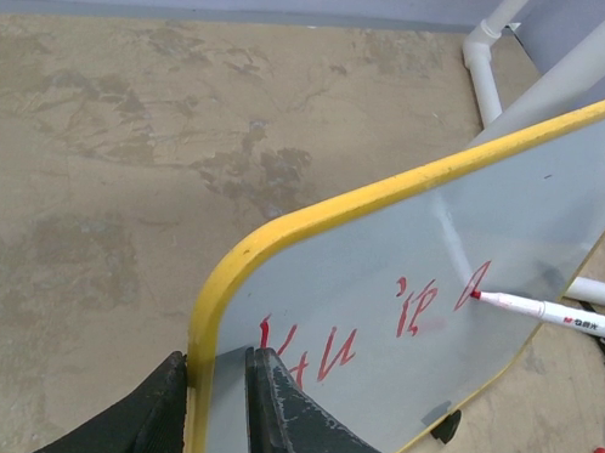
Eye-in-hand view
Q1. In this image, how far are the gripper's fingertips from the marker seen at 589,322?
A: 562 mm B: 330 mm C: 193 mm D: 958 mm
A1. C

Q2. How far do I shift left or right to line up with the whiteboard seen at 341,286?
A: right: 35 mm B: left: 35 mm
A2. A

Q3. Estimate how much forward motion is left before the fingertips come level with the whiteboard seen at 341,286. Report lengths in millimeters. A rough figure will do.
A3. 22 mm.

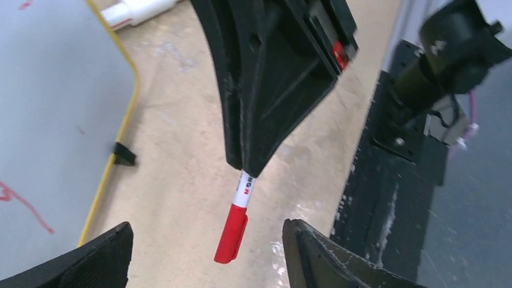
Q4. In this image, how far are the gripper's fingertips from the marker seen at 238,218?
A: 67 mm B: 136 mm C: 33 mm
A4. A

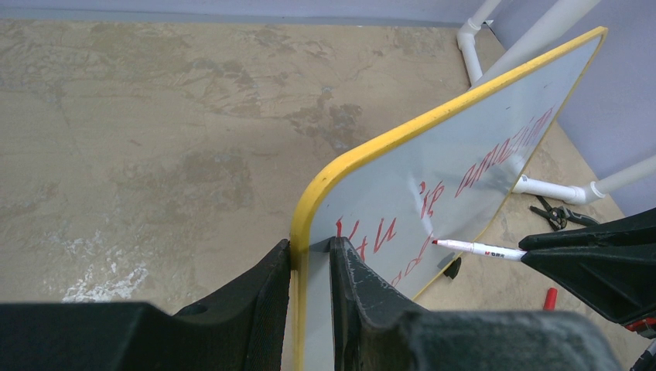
Q5. In this image, how far are the gripper's fingertips from the marker seen at 445,243?
A: 57 mm B: 105 mm C: 349 mm D: 191 mm
A5. D

